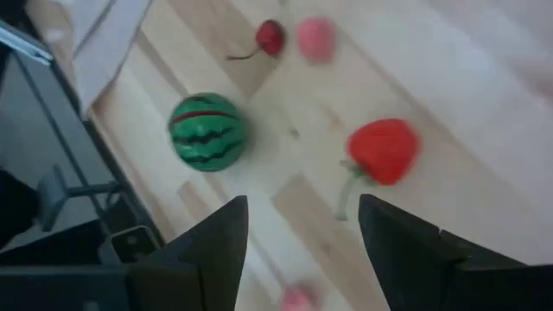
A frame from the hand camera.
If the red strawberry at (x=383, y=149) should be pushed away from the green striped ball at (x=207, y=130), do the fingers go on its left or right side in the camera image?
left
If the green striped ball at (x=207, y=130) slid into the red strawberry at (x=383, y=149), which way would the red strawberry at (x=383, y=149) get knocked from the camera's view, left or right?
right
